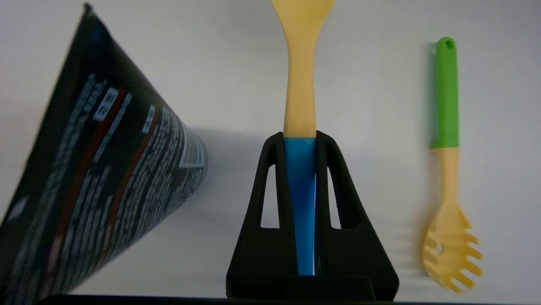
**Question:** Between the point at 375,115 and the point at 32,25, what's the distance in metres?
**Answer:** 0.222 metres.

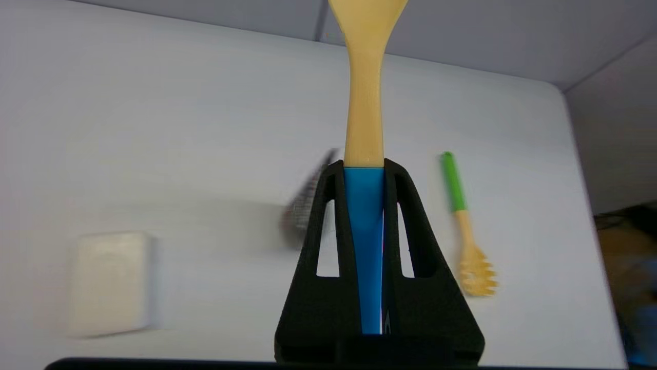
**Question:** Between the point at 190,281 and the blue handle near 364,230, what's the distance in metres?
**Answer:** 0.299 metres.

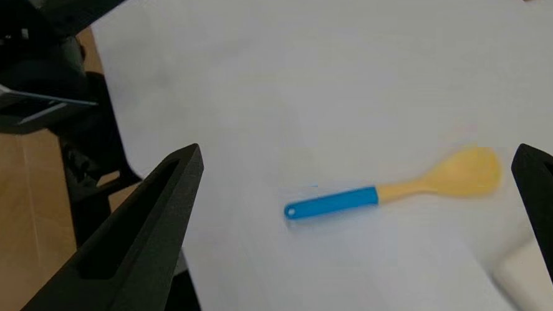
**Question:** Between the spoon near 396,188 and the point at 160,83, what's the distance in metres?
**Answer:** 0.284 metres.

